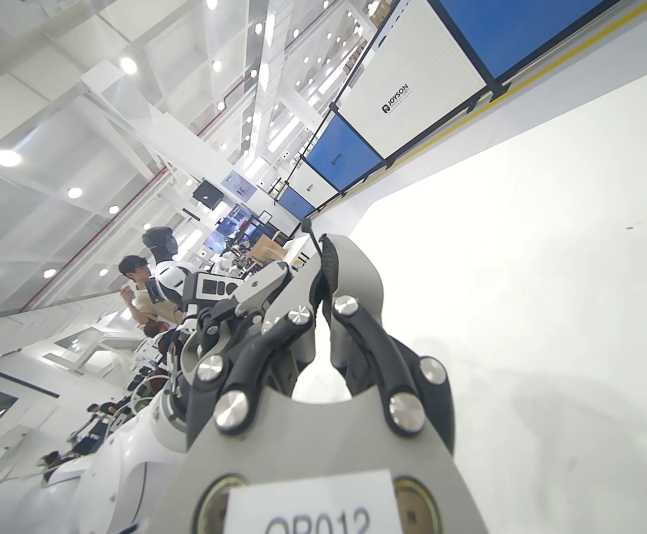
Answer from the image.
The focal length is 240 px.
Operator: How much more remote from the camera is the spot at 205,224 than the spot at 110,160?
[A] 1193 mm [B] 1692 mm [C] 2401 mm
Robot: [A] 1193 mm
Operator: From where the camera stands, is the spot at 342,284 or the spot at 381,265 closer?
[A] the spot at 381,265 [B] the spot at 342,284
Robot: [B] the spot at 342,284
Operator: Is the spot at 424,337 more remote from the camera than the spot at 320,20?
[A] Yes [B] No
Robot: [B] No
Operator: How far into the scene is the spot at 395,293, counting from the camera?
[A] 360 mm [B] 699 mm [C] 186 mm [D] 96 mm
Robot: [A] 360 mm
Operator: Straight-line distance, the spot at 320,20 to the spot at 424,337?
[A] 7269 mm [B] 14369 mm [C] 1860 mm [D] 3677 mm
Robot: [A] 7269 mm
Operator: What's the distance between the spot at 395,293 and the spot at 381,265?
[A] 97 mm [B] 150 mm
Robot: [A] 97 mm
